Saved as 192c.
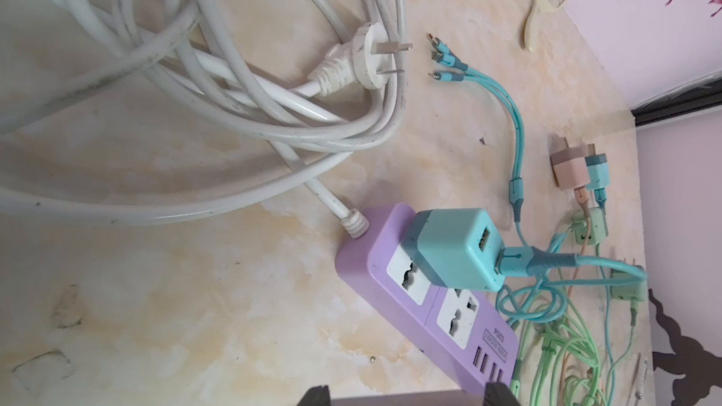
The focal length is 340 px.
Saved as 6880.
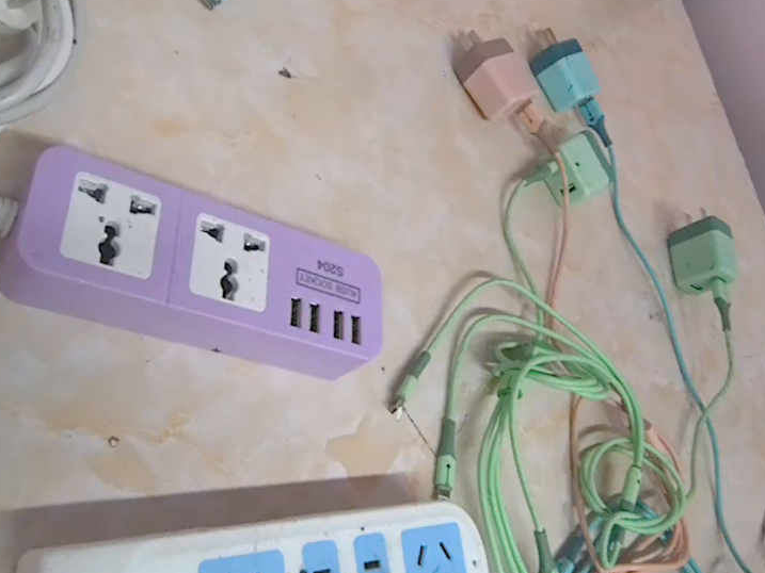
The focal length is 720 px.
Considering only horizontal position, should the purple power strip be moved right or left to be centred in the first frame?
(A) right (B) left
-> (B)
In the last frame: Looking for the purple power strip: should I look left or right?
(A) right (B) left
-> (B)
